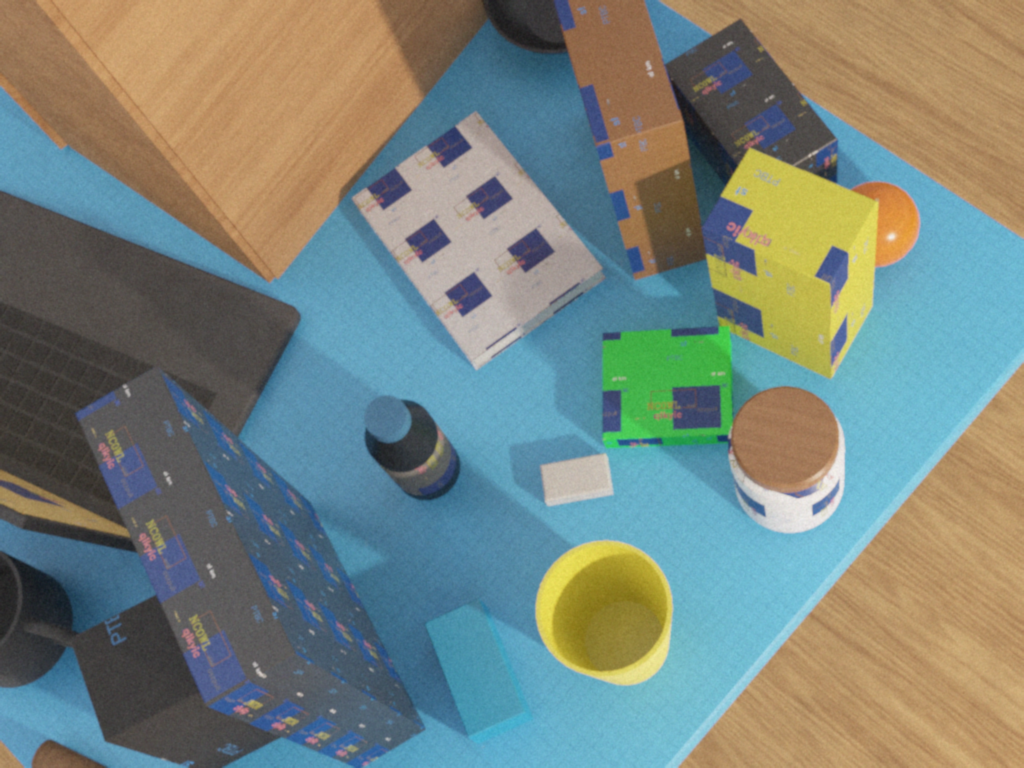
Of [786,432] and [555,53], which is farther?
[555,53]

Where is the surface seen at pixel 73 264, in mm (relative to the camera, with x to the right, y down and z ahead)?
(-361, -98, 1265)

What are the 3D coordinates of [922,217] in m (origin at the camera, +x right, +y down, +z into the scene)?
(0.307, -0.124, 1.148)

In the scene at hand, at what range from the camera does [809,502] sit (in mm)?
1016

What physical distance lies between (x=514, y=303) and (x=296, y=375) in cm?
18.3

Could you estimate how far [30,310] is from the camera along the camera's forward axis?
1257 mm

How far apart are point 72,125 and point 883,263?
2.066ft

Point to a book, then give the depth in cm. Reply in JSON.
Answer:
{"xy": [478, 240], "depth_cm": 119.2}

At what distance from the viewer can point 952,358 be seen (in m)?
1.10

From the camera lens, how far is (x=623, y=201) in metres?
1.06

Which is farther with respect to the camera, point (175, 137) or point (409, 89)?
point (409, 89)

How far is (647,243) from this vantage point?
112.2cm

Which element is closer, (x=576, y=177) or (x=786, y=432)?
(x=786, y=432)

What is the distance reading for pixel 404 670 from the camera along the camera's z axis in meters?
1.10

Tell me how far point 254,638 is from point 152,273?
0.50 m

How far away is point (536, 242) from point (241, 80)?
0.26m

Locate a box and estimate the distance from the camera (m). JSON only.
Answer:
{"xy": [246, 577], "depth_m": 0.840}

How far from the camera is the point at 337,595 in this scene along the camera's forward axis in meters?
1.04

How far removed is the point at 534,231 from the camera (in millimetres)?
1186
